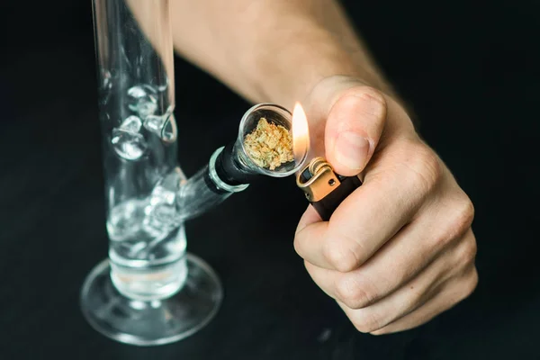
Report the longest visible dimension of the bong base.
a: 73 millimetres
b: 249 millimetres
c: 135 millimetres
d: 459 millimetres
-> a: 73 millimetres
